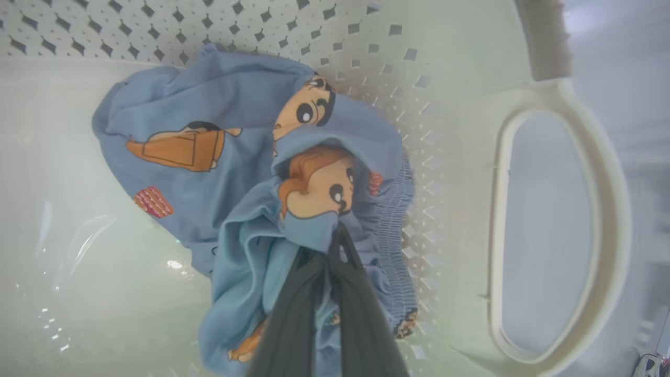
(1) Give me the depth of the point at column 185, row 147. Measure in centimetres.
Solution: Roughly 11.3 centimetres from the viewpoint.
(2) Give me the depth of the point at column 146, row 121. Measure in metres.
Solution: Maybe 0.108 metres.
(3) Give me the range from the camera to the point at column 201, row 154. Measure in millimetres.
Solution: That's 113 millimetres.
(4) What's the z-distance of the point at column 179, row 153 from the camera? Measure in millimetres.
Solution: The camera is 113 millimetres from the point at column 179, row 153.
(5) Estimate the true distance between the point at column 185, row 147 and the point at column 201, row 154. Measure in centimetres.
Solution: My estimate is 0.8 centimetres.
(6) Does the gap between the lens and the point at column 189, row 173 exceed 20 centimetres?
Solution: no
